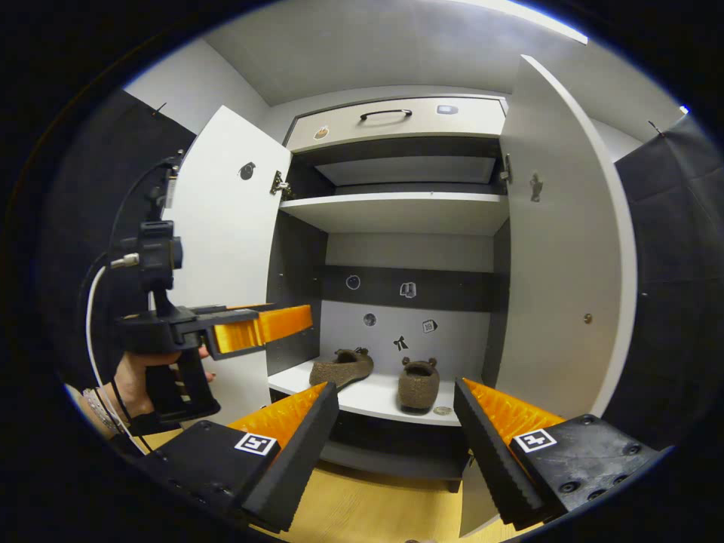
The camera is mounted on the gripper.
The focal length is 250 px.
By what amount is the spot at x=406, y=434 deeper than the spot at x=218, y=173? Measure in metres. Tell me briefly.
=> Something like 0.152 m.
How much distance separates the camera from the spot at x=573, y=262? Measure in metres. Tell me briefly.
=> 0.148 m from the camera.
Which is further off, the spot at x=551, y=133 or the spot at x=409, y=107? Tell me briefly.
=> The spot at x=409, y=107 is the more distant one.
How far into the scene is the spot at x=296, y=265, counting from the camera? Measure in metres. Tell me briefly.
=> Maybe 0.615 m.
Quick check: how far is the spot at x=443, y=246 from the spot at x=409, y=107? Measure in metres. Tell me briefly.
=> 0.435 m
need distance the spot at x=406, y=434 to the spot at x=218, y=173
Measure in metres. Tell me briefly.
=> Close to 0.798 m.
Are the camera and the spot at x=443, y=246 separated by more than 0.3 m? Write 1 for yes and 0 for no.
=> 1
